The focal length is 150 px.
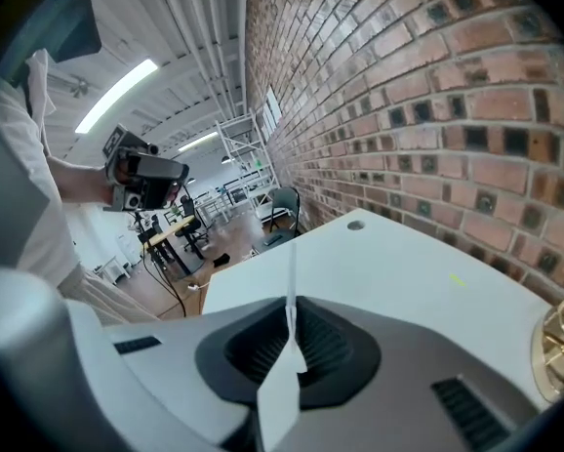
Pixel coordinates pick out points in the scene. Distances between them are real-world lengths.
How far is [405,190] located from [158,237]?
2562mm

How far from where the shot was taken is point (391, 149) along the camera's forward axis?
0.319 metres

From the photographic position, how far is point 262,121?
1694mm

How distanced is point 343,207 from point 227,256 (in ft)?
6.320

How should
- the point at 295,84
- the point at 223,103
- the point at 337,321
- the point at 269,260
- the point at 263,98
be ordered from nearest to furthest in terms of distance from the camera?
the point at 337,321
the point at 269,260
the point at 295,84
the point at 263,98
the point at 223,103

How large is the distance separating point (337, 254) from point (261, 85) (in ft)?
5.462

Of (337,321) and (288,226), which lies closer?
(337,321)

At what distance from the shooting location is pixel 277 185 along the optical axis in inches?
102.41

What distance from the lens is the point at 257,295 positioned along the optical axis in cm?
34.0

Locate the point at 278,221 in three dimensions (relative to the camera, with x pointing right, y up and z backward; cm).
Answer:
(-6.4, 9.0, -270.5)

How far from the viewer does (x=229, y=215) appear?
4.230 metres

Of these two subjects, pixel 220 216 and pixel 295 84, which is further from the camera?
pixel 220 216

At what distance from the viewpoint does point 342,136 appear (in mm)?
498

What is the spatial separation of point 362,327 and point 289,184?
189.2 cm

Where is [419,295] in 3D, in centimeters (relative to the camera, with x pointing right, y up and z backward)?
(23.8, -12.5, -18.4)

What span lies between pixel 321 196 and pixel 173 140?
4.688 metres

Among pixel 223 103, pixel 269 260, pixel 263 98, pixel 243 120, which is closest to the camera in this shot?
pixel 269 260

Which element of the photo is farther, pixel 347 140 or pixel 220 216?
pixel 220 216

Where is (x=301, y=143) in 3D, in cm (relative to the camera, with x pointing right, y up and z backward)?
(12.7, 56.7, -92.5)

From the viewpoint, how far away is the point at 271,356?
81mm

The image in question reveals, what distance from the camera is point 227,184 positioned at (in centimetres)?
464.0

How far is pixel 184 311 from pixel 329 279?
6.139 feet

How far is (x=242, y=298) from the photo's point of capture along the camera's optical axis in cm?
34.6
